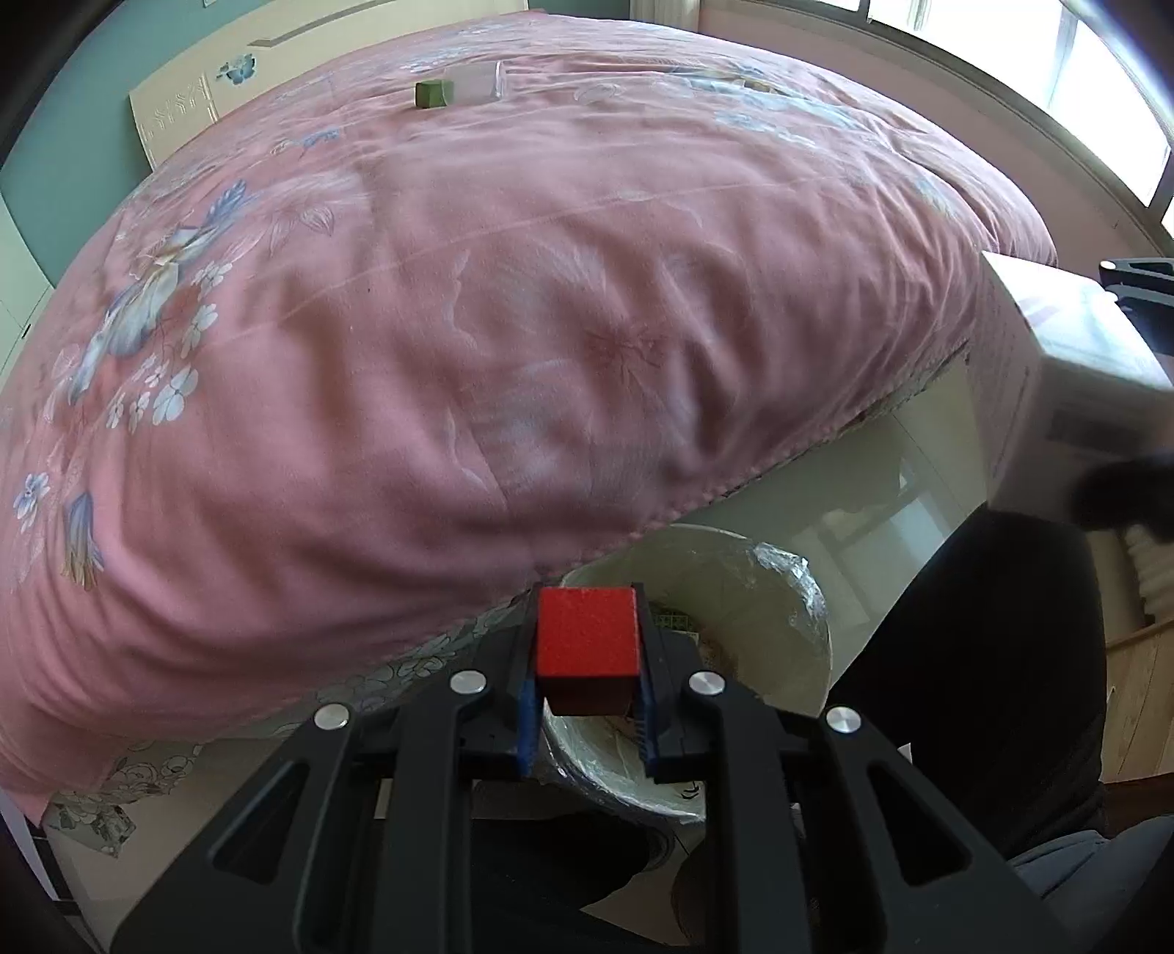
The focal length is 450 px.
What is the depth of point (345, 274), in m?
0.155
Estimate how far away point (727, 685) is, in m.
0.076
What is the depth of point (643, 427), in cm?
19.6
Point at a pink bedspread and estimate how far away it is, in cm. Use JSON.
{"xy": [381, 362], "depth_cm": 15.0}
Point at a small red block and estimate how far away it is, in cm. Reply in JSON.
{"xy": [588, 630], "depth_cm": 8.6}
